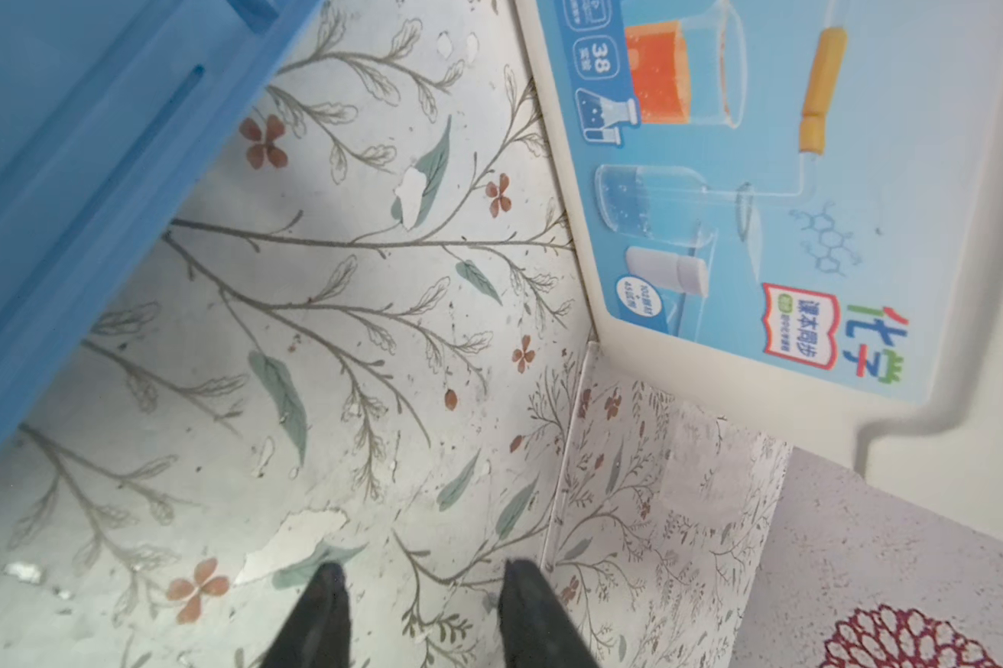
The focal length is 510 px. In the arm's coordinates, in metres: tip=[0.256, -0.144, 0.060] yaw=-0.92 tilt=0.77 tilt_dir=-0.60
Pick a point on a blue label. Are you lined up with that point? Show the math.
Blue label: pixel (707, 105)
Spot straight below the gripper: (274, 460)
Offset right in the picture ≈ 0.098 m
Offset up in the picture ≈ 0.085 m
Picture right, in the arm's axes = (cos(yaw), sin(yaw)) = (cos(-0.92), sin(-0.92)) = (0.606, -0.796)
Picture up, in the arm's axes = (-sin(yaw), cos(yaw)) = (0.796, 0.606)
Move = offset right × picture right + offset up × picture up = 0.098 × (0.606, -0.796) + 0.085 × (0.796, 0.606) = (0.127, -0.026) m
Goal = tip + move = (0.256, -0.144) + (0.127, -0.026) = (0.383, -0.170) m
Length of the move = √(0.127² + (-0.026)²) = 0.130 m
Lined up (within 0.02 m)? 0.130 ≥ 0.02, so no
